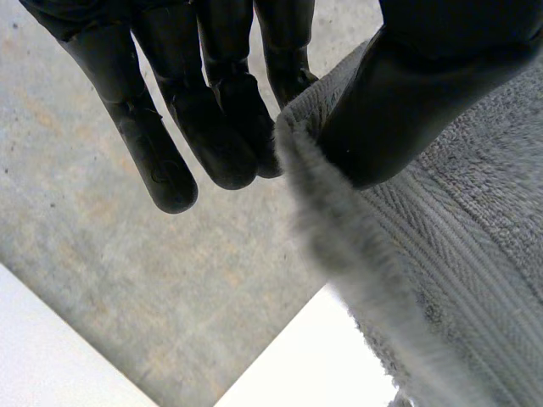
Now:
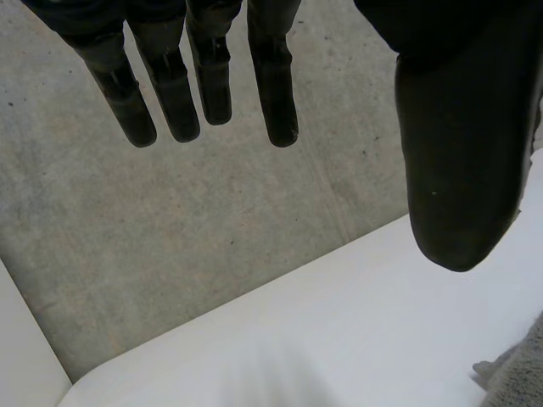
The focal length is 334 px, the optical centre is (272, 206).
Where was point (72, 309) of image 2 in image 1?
[168, 368]
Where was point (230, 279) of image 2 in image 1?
[295, 289]
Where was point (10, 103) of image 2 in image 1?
[52, 205]
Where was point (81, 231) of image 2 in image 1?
[151, 296]
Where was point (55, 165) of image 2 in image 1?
[109, 245]
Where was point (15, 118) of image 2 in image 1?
[60, 216]
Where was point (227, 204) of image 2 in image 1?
[269, 224]
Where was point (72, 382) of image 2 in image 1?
out of view
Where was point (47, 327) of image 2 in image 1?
[151, 394]
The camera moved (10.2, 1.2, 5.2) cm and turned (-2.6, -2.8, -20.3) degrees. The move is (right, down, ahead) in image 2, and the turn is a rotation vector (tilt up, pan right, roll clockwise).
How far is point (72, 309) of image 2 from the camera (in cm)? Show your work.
In image 1: (168, 368)
Lens distortion: small
Corrected for the turn = (168, 368) rotated by (2.6, 2.8, 20.3) degrees = (142, 306)
Shift in x = 142 - 72 = 70 px
Pixels from centre = 142 - 272 = -130 px
Depth = (focal length * move right - pixels from centre * move ahead) / shift = (334 * 10.2 - (-130) * 5.2) / 70 = (3406.8 - (-676)) / 70 = 4082.8 / 70 = 58.3 cm
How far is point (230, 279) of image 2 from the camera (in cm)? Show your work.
In image 1: (295, 289)
Lens distortion: small
Corrected for the turn = (295, 289) rotated by (2.6, 2.8, 20.3) degrees = (283, 279)
Shift in x = 283 - 230 = 53 px
Pixels from centre = 283 - 272 = 11 px
Depth = (focal length * move right - pixels from centre * move ahead) / shift = (334 * 10.2 - 11 * 5.2) / 53 = (3406.8 - 57.2) / 53 = 3349.6 / 53 = 63.2 cm
